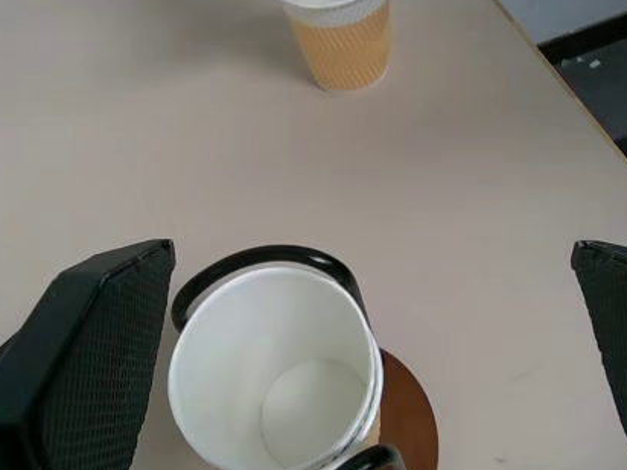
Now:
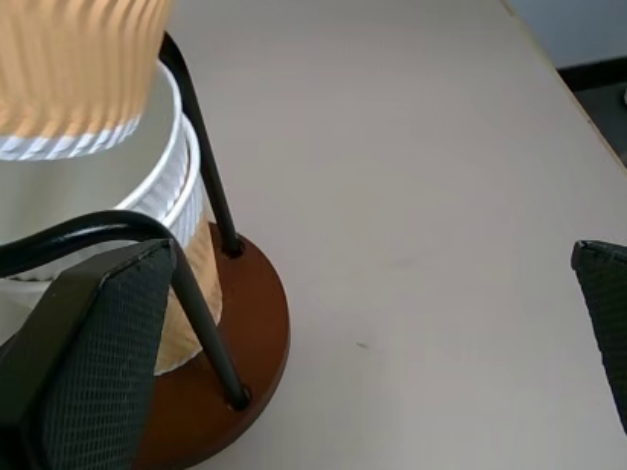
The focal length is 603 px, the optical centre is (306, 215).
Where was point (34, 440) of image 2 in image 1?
on the gripper
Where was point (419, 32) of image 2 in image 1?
[487, 129]
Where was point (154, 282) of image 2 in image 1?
on the gripper
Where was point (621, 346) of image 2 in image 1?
on the gripper
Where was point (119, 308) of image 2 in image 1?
on the gripper
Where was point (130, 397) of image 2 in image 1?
on the gripper
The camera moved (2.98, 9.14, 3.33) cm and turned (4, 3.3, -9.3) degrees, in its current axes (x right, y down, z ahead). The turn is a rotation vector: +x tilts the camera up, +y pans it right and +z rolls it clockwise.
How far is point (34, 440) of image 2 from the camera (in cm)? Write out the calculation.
Same point in image 1: it moves with the camera, so can't triangulate
Depth by eye ≈ 5.9 cm
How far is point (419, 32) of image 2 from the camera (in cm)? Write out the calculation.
Same point in image 1: (487, 129)
Lens distortion: small
Corrected for the turn = (487, 129) rotated by (-4, -3.3, 9.3) degrees = (457, 199)
Shift in y = 199 - 32 = 167 px
Pixels from centre = 199 - 215 = -16 px
Depth = (focal length · move down - pixels from centre · move ahead) / shift = (603 · 9.14 - (-16) · 3.33) / 167 = (5511.42 - (-53.28)) / 167 = 5564.7 / 167 = 33.3 cm
